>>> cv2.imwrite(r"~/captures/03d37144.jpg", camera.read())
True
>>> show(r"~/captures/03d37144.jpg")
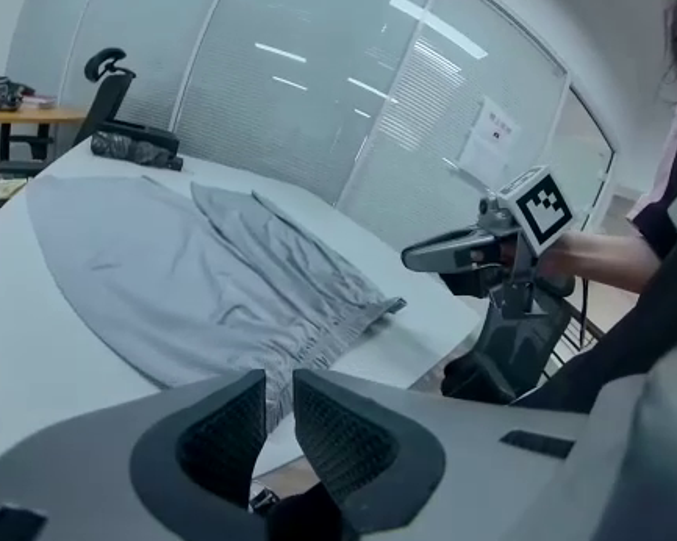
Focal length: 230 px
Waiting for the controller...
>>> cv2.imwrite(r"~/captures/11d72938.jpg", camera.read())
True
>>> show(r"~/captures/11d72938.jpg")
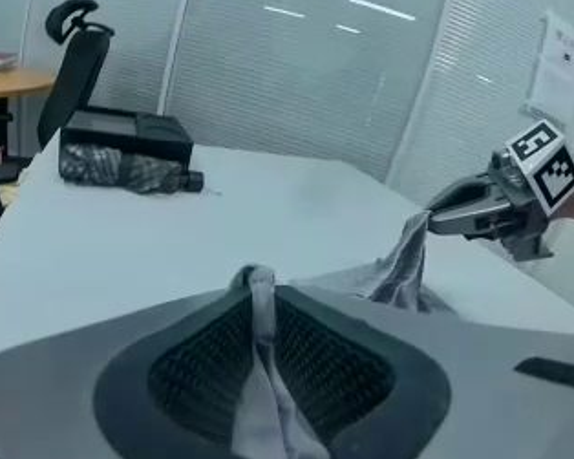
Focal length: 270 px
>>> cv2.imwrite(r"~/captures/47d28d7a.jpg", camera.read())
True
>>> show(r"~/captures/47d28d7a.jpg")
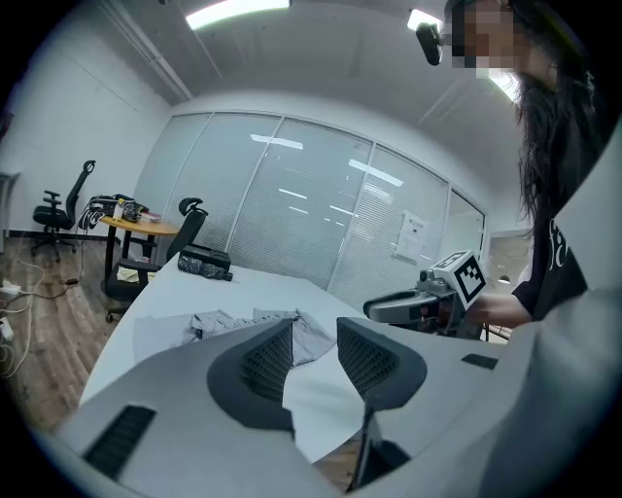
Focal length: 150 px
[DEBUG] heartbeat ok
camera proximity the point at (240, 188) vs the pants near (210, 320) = the pants near (210, 320)
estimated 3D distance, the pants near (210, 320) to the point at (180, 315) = 9 cm
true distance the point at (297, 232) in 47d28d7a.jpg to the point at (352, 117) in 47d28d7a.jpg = 155 cm
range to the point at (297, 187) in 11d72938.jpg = 68 cm
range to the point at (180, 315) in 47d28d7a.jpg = 28 cm
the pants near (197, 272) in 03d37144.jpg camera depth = 24 cm
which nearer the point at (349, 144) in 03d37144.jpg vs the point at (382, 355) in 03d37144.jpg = the point at (382, 355) in 03d37144.jpg
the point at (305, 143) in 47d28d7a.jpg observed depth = 137 cm
